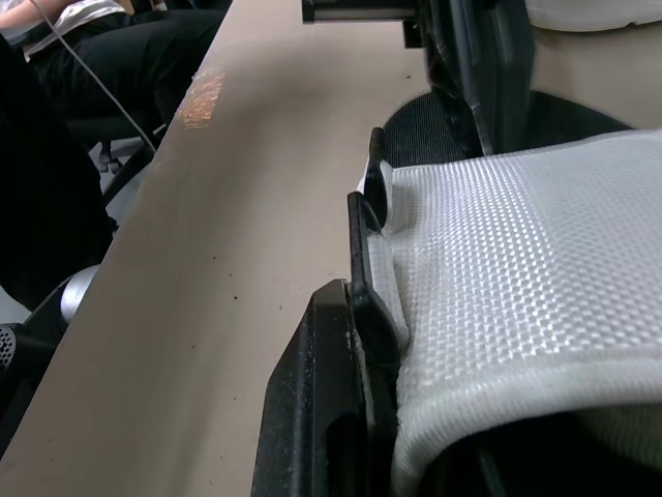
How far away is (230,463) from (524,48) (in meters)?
0.15

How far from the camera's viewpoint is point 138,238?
20.2 cm

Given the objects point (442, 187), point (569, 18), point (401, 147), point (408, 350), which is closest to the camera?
point (408, 350)

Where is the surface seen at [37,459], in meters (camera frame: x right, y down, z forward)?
(-0.103, 0.073, 0.141)

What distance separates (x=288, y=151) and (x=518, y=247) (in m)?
0.17

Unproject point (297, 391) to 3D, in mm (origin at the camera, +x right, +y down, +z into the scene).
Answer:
(-5, 21, 60)

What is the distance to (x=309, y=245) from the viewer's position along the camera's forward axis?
175 millimetres

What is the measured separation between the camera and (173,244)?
0.638 feet

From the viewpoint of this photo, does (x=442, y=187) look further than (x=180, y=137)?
No

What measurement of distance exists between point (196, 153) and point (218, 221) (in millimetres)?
63

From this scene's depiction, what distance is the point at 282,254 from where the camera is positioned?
6.93 inches

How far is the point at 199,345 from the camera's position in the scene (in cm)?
15.6

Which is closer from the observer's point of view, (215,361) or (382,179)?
(382,179)

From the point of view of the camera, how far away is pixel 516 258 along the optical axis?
0.222 ft

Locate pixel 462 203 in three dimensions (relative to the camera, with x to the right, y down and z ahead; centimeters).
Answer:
(2.7, -1.0, 8.2)

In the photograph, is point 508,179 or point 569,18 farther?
point 569,18

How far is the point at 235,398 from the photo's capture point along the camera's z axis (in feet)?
0.46

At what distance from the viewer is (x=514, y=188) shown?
0.08 m

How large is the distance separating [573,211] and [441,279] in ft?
0.10

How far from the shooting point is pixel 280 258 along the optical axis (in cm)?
17.5

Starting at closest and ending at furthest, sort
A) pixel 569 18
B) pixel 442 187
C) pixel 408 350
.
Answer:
1. pixel 408 350
2. pixel 442 187
3. pixel 569 18

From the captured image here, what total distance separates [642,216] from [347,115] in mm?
173
